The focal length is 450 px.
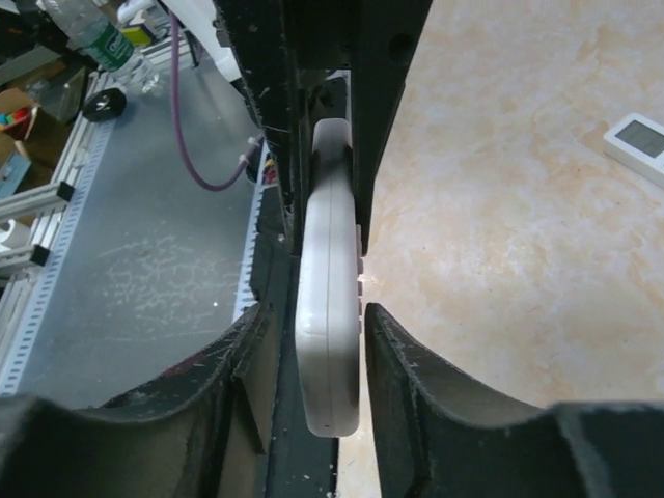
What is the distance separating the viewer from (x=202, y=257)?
548mm

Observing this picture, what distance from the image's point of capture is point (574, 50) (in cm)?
46.0

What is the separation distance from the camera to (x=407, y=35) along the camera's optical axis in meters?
0.125

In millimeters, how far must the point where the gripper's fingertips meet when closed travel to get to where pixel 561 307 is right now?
282

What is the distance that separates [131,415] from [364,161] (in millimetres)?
108

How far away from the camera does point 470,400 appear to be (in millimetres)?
73

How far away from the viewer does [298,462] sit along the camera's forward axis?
0.387m

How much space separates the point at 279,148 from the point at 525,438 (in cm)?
12.2

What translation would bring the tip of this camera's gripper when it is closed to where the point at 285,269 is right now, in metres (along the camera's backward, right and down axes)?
(-0.337, -0.045, 0.000)

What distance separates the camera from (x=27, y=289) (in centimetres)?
67.9

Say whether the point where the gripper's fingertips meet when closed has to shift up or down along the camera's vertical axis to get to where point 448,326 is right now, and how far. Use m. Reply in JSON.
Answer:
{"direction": "down", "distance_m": 0.046}

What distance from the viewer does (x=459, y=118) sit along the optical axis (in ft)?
1.591

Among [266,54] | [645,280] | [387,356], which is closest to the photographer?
[387,356]

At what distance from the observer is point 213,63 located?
2.435 feet

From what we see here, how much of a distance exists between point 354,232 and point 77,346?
1.851ft

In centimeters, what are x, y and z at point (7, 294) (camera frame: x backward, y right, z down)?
(-70.0, -51.4, 7.2)

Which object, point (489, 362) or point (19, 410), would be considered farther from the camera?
point (489, 362)

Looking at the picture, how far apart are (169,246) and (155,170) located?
6.17 inches

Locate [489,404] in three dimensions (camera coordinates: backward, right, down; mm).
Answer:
(-71, 25, 25)

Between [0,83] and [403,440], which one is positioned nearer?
[403,440]

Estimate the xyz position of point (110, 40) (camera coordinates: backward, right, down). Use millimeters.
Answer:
(-706, -352, -330)

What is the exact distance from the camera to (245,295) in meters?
0.493

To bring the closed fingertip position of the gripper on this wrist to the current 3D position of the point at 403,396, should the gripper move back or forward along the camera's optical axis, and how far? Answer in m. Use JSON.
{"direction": "back", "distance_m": 0.069}

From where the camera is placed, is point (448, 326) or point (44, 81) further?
point (44, 81)

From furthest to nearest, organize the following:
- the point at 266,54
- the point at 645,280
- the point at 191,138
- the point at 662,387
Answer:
1. the point at 191,138
2. the point at 645,280
3. the point at 662,387
4. the point at 266,54

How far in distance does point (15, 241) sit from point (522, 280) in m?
0.769

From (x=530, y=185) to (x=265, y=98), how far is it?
347 millimetres
